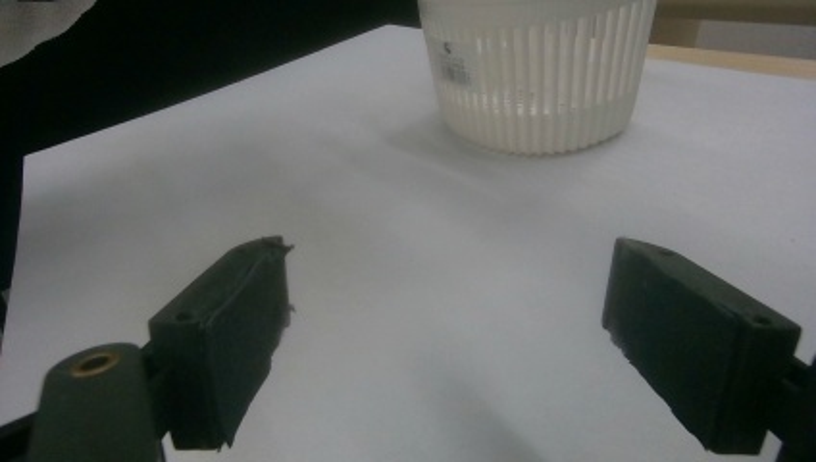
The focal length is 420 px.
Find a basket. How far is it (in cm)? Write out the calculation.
Position in the image: (537, 74)
Opposite edges: (433, 77), (639, 77)
Size in the image = 639 - 433 = 206 px
Physical size ≈ 13.2 cm
Depth = focal length * physical size / size in the image = 420 * 13.2 / 206 = 26.9 cm
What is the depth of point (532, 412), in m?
0.15
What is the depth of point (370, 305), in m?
0.20
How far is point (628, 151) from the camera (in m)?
0.27
